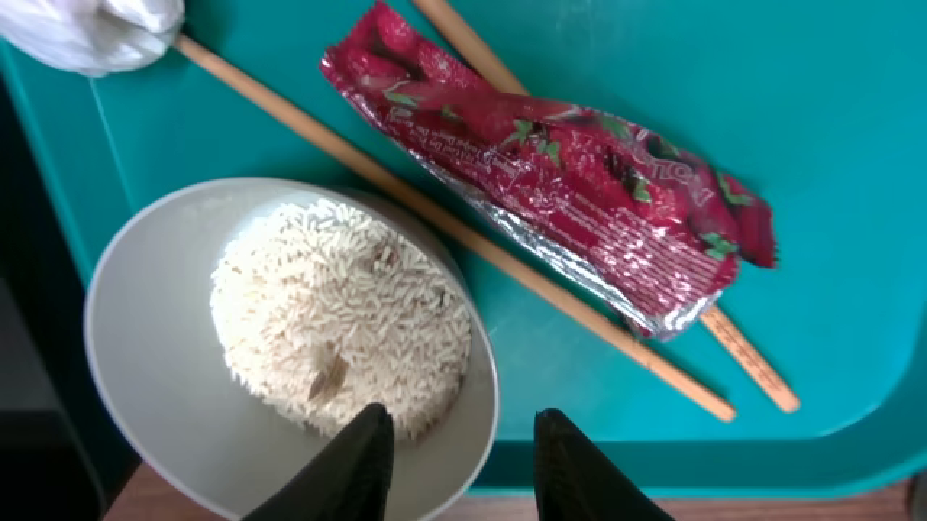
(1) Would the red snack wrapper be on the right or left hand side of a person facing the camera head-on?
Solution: Left.
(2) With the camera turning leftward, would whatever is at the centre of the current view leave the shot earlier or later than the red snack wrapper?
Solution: Later.
